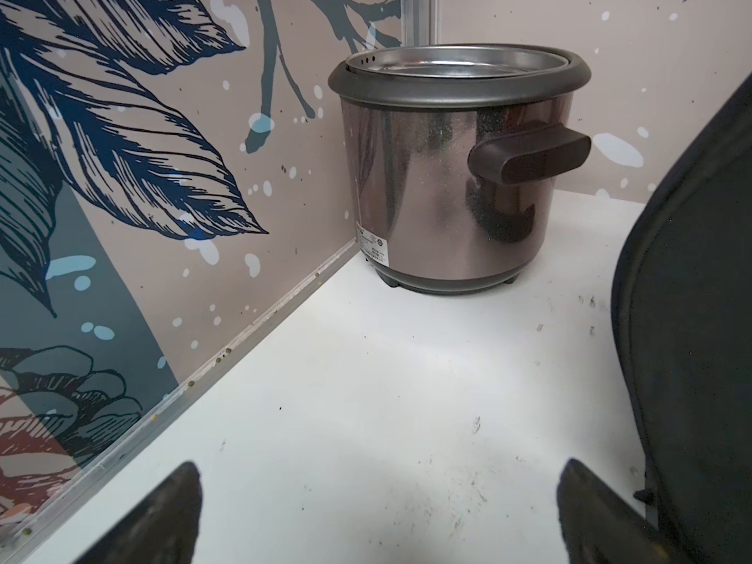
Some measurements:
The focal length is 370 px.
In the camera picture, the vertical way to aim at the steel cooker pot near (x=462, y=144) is up.
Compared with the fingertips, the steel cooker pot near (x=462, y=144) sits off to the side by 58 millimetres to the right.
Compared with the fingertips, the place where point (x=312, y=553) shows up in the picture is lower.
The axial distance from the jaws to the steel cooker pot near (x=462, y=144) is 195 millimetres.
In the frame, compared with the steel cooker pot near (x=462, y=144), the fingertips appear lower.
